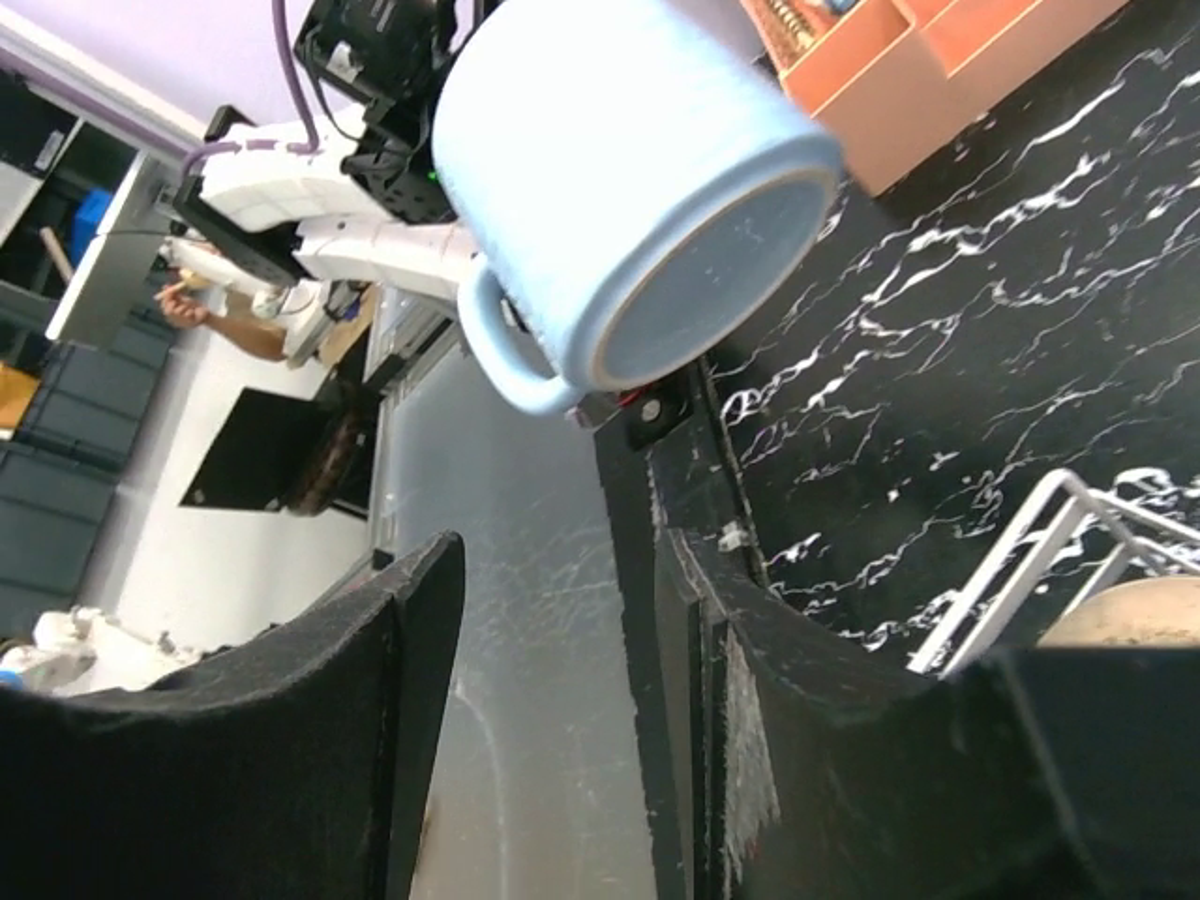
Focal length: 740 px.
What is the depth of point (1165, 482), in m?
0.331
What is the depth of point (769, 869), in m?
0.077
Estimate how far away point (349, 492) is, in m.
1.611
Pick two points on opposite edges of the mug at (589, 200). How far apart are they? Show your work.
True size ≈ 12.1 cm
Endpoints: (467, 337), (725, 49)
Size in pixels = √((725 - 467)² + (337 - 49)²) = 387 px
